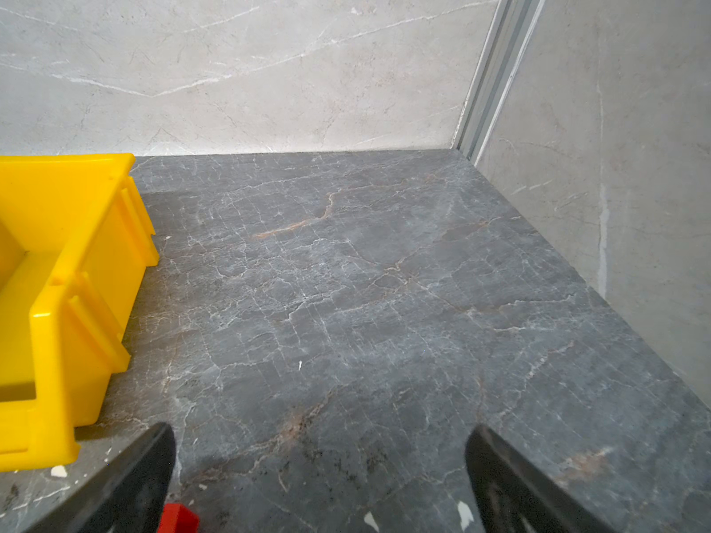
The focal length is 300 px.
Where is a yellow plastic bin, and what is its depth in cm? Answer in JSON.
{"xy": [34, 247], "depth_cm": 24.3}
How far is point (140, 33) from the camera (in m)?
0.331
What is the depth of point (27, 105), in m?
0.357
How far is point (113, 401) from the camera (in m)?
0.178
